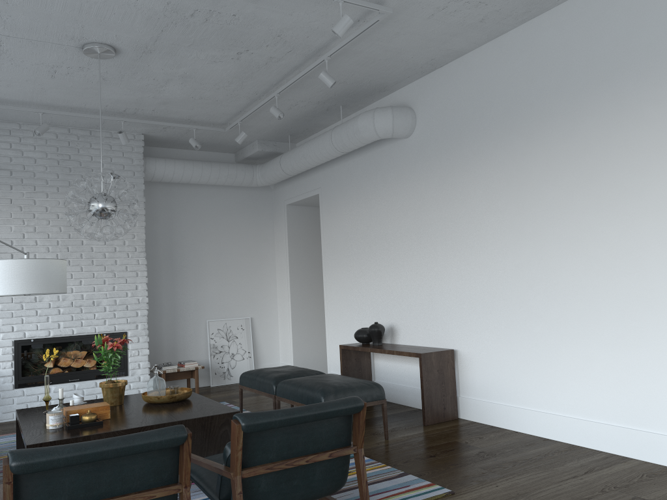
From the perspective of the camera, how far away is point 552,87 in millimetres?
4335

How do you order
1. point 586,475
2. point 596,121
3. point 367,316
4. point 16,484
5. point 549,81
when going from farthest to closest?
point 367,316 → point 549,81 → point 596,121 → point 586,475 → point 16,484

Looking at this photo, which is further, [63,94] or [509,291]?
[63,94]

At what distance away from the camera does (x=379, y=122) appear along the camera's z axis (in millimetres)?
5644

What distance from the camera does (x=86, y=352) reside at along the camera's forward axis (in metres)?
6.51

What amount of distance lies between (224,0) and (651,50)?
283cm

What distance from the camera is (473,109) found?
5027 mm

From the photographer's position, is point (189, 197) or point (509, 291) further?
point (189, 197)

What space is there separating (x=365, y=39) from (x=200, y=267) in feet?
14.0

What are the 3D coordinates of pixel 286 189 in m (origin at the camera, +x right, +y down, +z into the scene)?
(-0.67, -0.86, 8.16)

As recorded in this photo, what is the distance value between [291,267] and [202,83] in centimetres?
329

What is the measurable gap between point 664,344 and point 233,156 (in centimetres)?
613

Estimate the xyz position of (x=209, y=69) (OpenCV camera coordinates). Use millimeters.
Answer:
(-1108, -1614, 5157)

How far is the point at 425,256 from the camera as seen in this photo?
5589 mm

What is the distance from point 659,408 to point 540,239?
1.41 metres

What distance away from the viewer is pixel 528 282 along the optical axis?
4535mm

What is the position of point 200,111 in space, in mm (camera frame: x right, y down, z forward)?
(-1457, -1514, 6320)

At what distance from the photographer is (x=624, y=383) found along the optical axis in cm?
386

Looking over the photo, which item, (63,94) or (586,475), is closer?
(586,475)

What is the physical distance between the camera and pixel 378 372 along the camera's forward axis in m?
6.27

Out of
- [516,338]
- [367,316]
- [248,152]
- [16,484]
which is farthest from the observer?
[248,152]

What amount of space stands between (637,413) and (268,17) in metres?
3.75

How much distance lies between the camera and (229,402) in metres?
6.54
